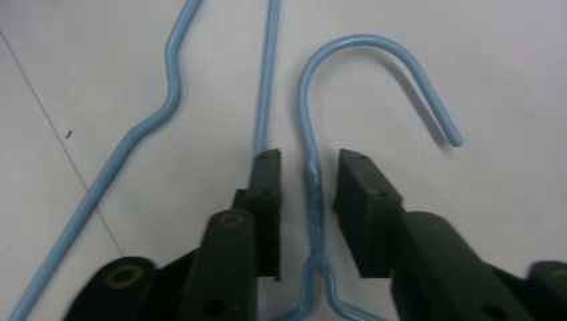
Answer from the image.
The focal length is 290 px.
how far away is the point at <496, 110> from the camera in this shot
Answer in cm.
Seen from the camera, the point at <496, 110> lies at a depth of 11 cm.

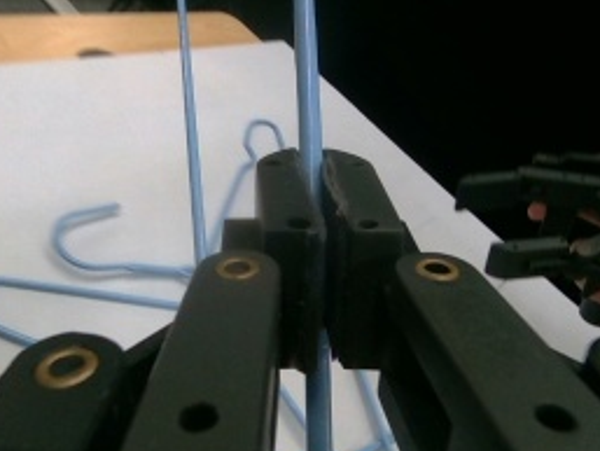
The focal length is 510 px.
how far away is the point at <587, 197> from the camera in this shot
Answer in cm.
Seen from the camera, the point at <587, 197> lies at a depth of 32 cm.

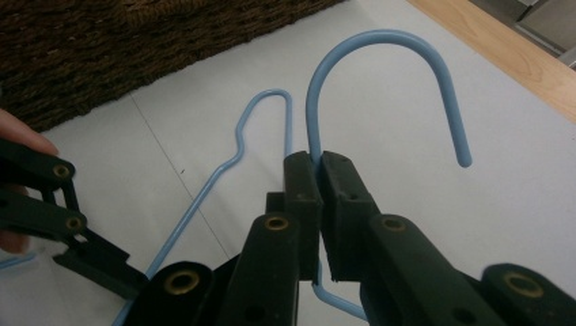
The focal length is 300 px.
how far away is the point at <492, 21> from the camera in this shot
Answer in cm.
Seen from the camera, the point at <492, 21> lies at a depth of 35 cm.

